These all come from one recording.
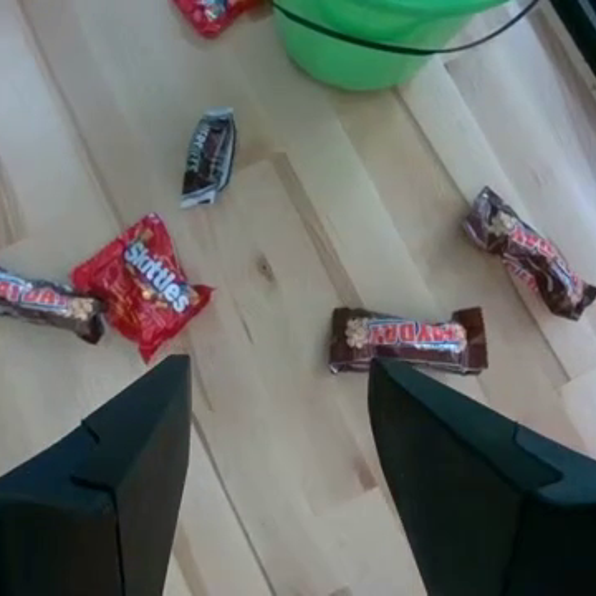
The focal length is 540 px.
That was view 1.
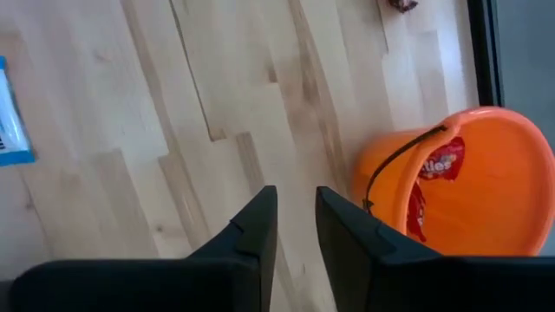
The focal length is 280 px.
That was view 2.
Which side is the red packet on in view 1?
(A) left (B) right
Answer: A
